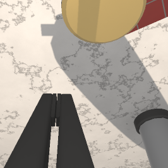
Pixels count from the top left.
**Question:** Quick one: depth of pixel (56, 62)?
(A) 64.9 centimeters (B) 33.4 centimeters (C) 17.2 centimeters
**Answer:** B

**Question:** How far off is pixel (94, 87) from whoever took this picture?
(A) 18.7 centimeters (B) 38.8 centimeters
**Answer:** B

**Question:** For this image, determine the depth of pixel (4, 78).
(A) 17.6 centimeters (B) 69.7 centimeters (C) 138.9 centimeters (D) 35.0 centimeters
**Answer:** D

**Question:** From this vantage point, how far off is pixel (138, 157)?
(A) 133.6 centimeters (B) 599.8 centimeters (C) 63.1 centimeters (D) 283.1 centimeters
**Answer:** C

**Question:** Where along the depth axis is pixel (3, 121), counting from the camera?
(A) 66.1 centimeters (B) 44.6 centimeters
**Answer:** B

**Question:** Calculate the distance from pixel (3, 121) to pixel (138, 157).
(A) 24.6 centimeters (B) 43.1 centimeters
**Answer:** B

